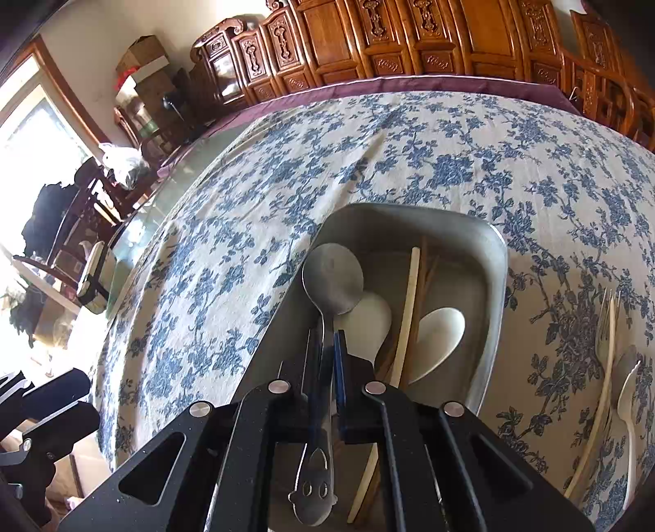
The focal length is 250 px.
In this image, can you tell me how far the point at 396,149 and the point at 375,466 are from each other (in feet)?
1.071

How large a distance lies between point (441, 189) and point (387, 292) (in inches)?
5.04

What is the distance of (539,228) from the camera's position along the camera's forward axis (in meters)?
0.164

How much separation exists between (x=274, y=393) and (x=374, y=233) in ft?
0.457

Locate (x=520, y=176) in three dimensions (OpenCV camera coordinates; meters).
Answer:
(0.212, -0.108, 0.197)

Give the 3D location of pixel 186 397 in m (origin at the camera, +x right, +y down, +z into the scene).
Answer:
(-0.135, 0.117, 0.197)

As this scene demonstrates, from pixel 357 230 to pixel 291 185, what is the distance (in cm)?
17.1

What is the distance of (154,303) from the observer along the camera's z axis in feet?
0.957

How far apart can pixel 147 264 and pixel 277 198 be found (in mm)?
266

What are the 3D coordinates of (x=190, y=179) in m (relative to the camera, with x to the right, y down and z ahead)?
(-0.316, -0.225, 0.495)

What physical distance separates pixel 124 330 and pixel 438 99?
25.78 inches

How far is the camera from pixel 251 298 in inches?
9.18

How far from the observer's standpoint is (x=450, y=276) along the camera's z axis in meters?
0.172

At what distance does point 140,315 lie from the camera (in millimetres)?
279

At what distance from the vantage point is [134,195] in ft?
4.003

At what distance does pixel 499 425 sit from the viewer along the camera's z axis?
4.31 inches

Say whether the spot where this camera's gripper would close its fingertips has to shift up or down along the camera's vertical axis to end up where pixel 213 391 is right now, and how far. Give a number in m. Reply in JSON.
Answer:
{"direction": "down", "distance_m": 0.066}

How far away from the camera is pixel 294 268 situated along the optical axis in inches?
9.17

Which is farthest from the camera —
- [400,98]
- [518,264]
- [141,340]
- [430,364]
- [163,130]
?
[163,130]

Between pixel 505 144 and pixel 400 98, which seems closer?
pixel 505 144

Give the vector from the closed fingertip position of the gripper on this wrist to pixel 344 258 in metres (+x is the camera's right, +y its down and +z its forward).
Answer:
(0.010, -0.048, 0.022)

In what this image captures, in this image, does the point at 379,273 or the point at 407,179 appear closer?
the point at 379,273

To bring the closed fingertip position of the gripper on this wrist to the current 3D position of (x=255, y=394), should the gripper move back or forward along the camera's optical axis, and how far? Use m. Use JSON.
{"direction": "back", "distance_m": 0.055}

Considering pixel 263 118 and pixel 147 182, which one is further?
pixel 147 182

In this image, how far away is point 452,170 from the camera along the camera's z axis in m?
0.233

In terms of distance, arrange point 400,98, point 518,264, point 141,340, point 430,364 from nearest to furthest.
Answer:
1. point 430,364
2. point 518,264
3. point 141,340
4. point 400,98

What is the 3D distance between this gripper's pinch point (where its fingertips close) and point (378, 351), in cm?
3.6
